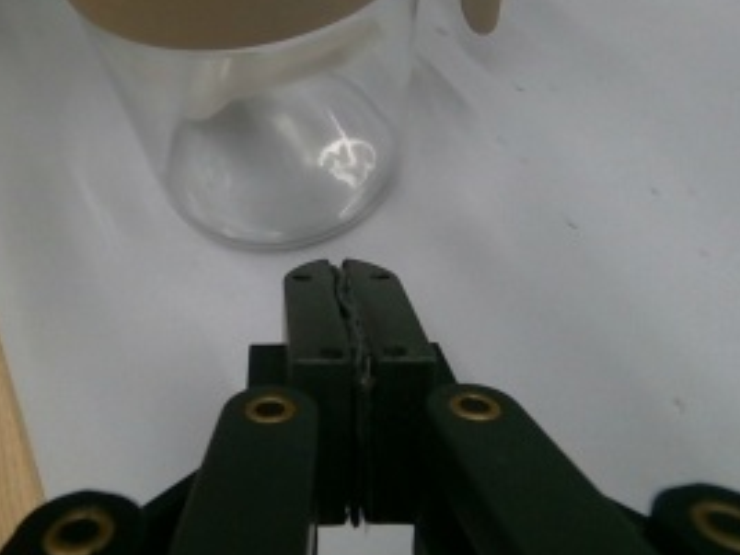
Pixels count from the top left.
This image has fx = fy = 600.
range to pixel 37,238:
174mm
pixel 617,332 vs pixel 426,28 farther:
pixel 426,28
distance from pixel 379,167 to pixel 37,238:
107mm
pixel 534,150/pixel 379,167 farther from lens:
pixel 534,150
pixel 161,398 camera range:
153mm
